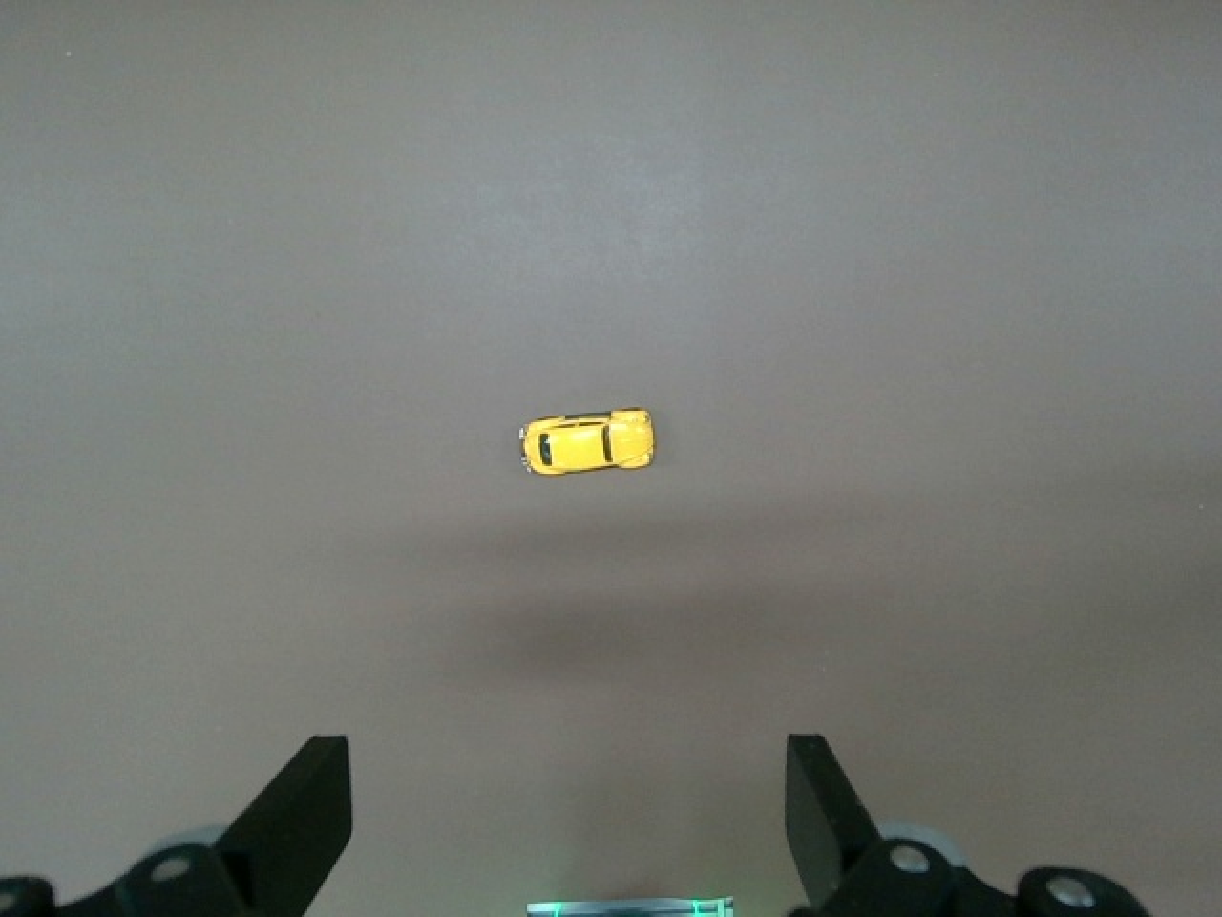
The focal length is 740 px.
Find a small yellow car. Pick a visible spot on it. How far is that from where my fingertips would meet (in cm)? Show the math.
Where the fingertips would meet: at (570, 746), depth: about 16.4 cm
Small yellow car: at (566, 444), depth: about 59.2 cm
Forward = object depth - fingertip depth = 59.2 - 16.4 = 42.8 cm
Right of the fingertips: about -3.0 cm
Down from the fingertips: about -8.0 cm
Total distance = sqrt(forward^2 + right^2 + down^2) = sqrt(42.8^2 + (-3.0)^2 + (-8.0)^2) = 43.6 cm
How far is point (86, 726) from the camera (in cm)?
67.0
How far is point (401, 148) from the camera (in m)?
0.583
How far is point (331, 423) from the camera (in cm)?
62.1
